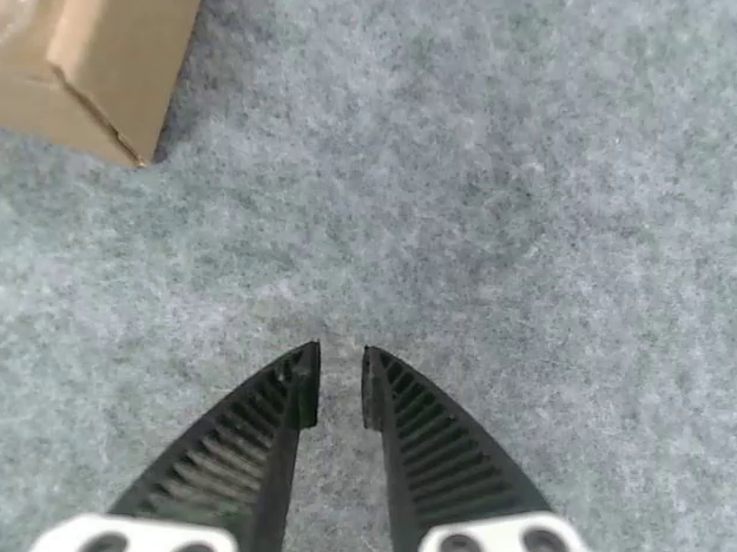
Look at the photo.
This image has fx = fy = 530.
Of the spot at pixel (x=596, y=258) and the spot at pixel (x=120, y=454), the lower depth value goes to the spot at pixel (x=120, y=454).
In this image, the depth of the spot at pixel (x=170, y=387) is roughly 5in.
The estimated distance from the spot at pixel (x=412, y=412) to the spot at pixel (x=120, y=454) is 3in.
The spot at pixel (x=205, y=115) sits 5in from the camera.
